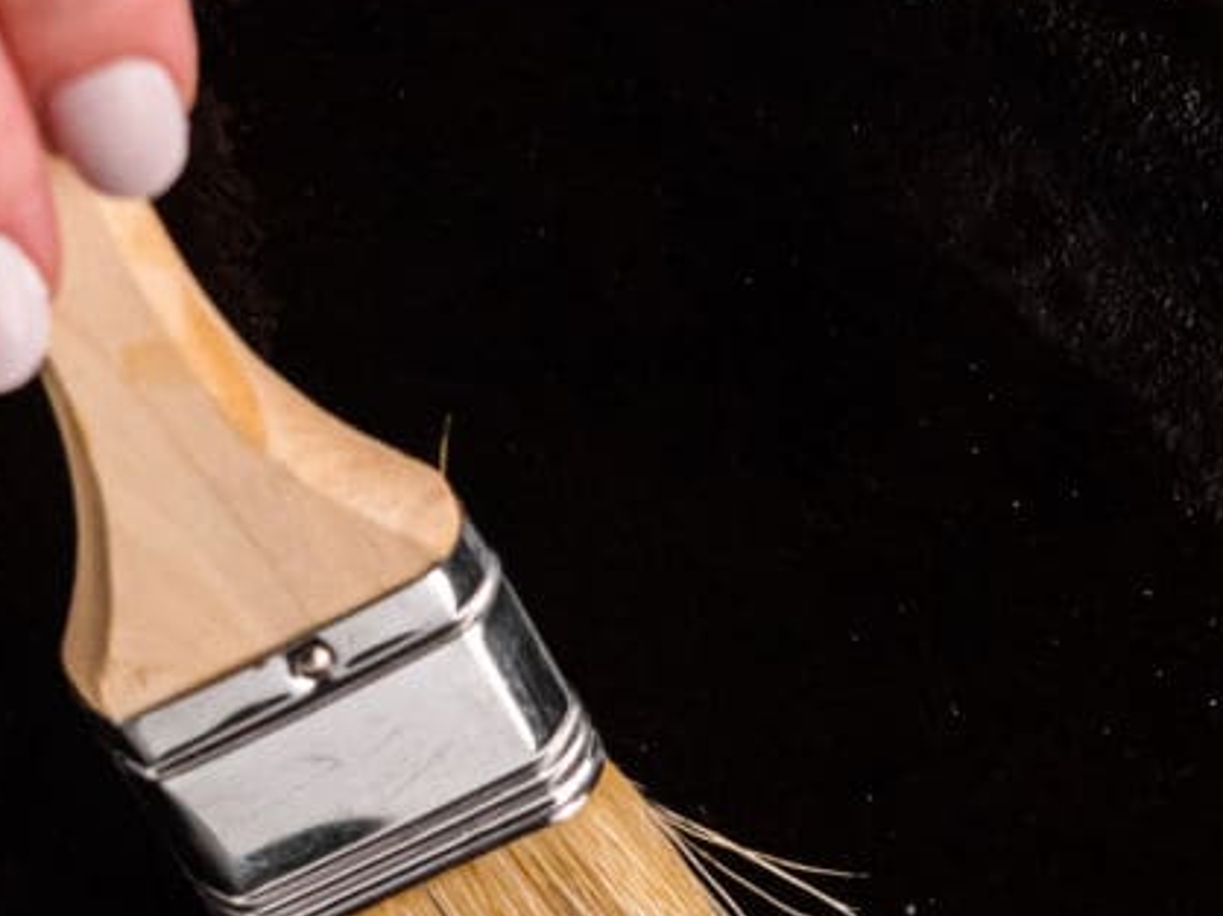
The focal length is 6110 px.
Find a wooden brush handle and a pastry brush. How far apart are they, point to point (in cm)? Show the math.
Wooden brush handle: pixel (206, 478), depth ≈ 52.7 cm
Pastry brush: pixel (396, 794), depth ≈ 56.0 cm
Offset in the image plane ≈ 3.0 cm
Depth offset = 56.0 - 52.7 = 3.3 cm
Distance = √(offset in the image plane² + depth offset²) = √(3.0² + 3.3²) = 4.5 cm
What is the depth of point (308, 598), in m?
0.539
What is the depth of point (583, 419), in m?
0.602
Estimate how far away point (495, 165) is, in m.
0.605
